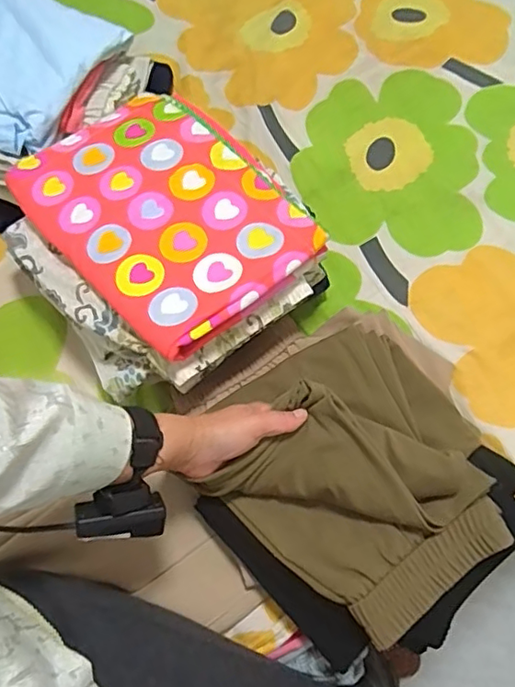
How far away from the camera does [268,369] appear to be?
2.052 feet

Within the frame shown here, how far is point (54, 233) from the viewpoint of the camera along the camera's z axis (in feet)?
2.01

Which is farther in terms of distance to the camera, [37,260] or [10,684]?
[37,260]

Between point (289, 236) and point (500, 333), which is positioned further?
point (500, 333)

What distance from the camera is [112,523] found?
458mm

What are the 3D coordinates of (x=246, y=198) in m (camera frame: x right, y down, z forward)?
(-0.010, -0.148, 0.591)

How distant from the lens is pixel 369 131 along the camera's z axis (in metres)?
0.78

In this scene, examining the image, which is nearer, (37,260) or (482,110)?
(37,260)

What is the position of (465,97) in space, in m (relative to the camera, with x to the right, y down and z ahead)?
(0.286, -0.338, 0.790)

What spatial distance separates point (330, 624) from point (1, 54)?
75.4 centimetres

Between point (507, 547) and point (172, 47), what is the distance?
791mm

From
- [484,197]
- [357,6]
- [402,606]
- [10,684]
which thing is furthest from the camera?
[357,6]

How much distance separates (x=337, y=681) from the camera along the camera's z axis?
1.908 feet

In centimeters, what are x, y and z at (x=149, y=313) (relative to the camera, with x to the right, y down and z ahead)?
(-10.0, -2.8, 53.9)

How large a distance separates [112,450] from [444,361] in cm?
38.7

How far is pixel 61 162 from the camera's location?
0.64m

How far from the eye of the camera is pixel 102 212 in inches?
23.54

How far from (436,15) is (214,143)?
468 mm

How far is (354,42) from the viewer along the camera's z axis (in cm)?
83.7

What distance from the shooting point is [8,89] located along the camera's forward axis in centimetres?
70.5

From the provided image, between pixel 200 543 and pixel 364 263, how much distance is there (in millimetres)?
375

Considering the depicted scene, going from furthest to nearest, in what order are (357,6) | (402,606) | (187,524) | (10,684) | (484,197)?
(357,6)
(484,197)
(187,524)
(402,606)
(10,684)

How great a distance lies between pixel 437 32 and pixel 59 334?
0.68 meters
